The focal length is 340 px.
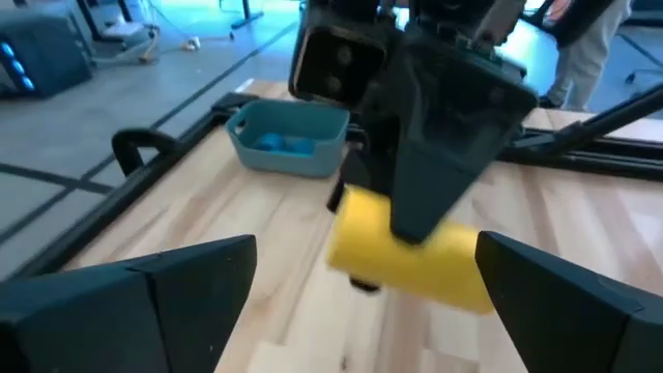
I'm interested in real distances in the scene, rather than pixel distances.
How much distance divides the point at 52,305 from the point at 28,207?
87.40 inches

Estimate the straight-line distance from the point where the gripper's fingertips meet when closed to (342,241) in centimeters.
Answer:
0.8

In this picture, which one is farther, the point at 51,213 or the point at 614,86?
the point at 614,86

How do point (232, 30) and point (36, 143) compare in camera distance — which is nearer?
point (36, 143)

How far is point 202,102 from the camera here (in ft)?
8.42

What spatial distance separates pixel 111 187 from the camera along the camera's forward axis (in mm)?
1787

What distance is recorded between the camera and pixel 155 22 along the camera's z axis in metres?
3.96

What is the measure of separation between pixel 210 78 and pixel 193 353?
10.516ft

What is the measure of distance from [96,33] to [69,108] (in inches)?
54.19

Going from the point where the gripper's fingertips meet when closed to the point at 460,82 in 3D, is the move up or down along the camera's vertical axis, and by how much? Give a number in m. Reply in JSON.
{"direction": "up", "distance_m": 0.062}

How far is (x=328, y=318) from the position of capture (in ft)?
0.97

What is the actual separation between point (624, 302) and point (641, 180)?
0.51 meters

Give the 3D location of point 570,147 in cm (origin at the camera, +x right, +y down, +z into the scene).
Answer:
(31.2, -5.6, 44.0)

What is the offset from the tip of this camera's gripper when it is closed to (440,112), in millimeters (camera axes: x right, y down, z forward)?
(32, -50, 25)

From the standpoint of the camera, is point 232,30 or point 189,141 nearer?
point 189,141

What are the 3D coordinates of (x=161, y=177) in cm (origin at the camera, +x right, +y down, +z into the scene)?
(-23.5, -1.7, 45.2)

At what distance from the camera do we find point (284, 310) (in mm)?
300

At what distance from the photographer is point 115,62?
321.5 centimetres

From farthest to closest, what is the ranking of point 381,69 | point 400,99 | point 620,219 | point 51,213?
1. point 51,213
2. point 620,219
3. point 381,69
4. point 400,99

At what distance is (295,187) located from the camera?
1.425 ft

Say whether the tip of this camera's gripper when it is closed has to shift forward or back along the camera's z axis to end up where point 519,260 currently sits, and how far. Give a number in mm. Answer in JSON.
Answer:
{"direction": "back", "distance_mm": 25}

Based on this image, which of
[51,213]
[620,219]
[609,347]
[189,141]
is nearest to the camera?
[609,347]

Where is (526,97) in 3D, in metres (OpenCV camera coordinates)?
(0.075, -0.036, 0.130)

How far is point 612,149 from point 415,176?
0.50 m

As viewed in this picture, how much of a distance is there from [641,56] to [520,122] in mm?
4159

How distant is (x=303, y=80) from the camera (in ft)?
0.61

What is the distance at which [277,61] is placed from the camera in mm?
3187
